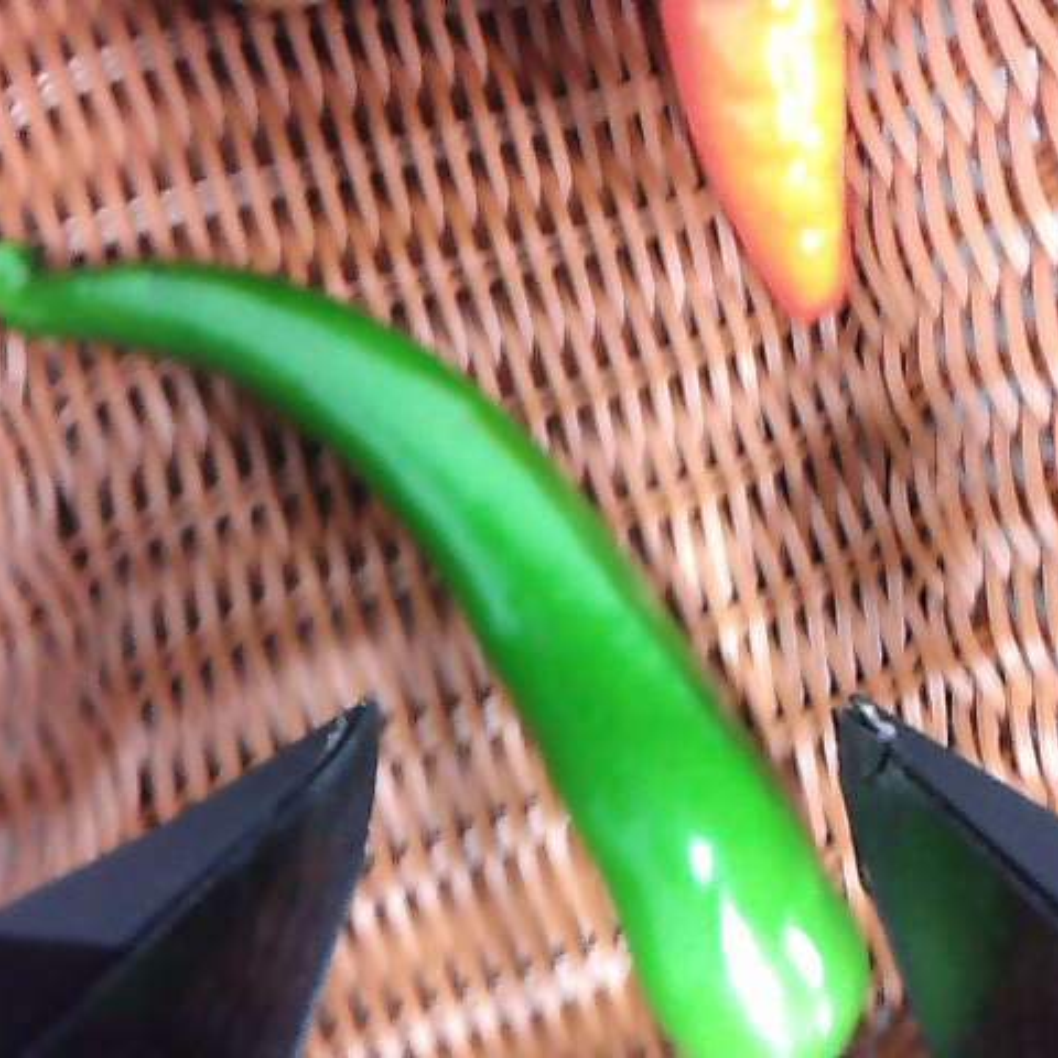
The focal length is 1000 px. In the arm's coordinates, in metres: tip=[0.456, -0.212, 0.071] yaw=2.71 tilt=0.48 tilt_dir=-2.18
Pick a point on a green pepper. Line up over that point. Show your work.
Green pepper: at (554, 598)
Spot straight below the gripper: (612, 761)
Offset right in the picture ~ -0.008 m
Offset up in the picture ~ 0.022 m
Picture right, in the arm's axes = (cos(yaw), sin(yaw)) = (cos(2.71), sin(2.71)) = (-0.908, 0.418)
Picture up, in the arm's axes = (-sin(yaw), cos(yaw)) = (-0.418, -0.908)
Move = offset right * picture right + offset up * picture up = -0.008 * (-0.908, 0.418) + 0.022 * (-0.418, -0.908) = (-0.002, -0.023) m
Goal = tip + move = (0.456, -0.212) + (-0.002, -0.023) = (0.454, -0.235) m
Length of the move = sqrt((-0.002)**2 + (-0.023)**2) = 0.023 m
Lined up before moving (within 0.02 m)? 0.023 >= 0.02, so no
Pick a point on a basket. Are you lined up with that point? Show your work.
Basket: at (1037, 441)
Spot straight below the gripper: (612, 761)
Offset right in the picture ~ 0.063 m
Offset up in the picture ~ 0.045 m
Picture right, in the arm's axes = (cos(yaw), sin(yaw)) = (cos(2.71), sin(2.71)) = (-0.908, 0.418)
Picture up, in the arm's axes = (-sin(yaw), cos(yaw)) = (-0.418, -0.908)
Move = offset right * picture right + offset up * picture up = 0.063 * (-0.908, 0.418) + 0.045 * (-0.418, -0.908) = (-0.076, -0.015) m
Goal = tip + move = (0.456, -0.212) + (-0.076, -0.015) = (0.380, -0.227) m
Length of the move = sqrt((-0.076)**2 + (-0.015)**2) = 0.077 m
Lined up (within 0.02 m)? 0.077 >= 0.02, so no
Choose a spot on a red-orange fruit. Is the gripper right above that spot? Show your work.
Red-orange fruit: at (770, 133)
Spot straight below the gripper: (612, 761)
Offset right in the picture ~ 0.024 m
Offset up in the picture ~ 0.089 m
Picture right, in the arm's axes = (cos(yaw), sin(yaw)) = (cos(2.71), sin(2.71)) = (-0.908, 0.418)
Picture up, in the arm's axes = (-sin(yaw), cos(yaw)) = (-0.418, -0.908)
Move = offset right * picture right + offset up * picture up = 0.024 * (-0.908, 0.418) + 0.089 * (-0.418, -0.908) = (-0.059, -0.071) m
Goal = tip + move = (0.456, -0.212) + (-0.059, -0.071) = (0.397, -0.283) m
Length of the move = sqrt((-0.059)**2 + (-0.071)**2) = 0.092 m
Lined up (within 0.02 m)? 0.092 >= 0.02, so no
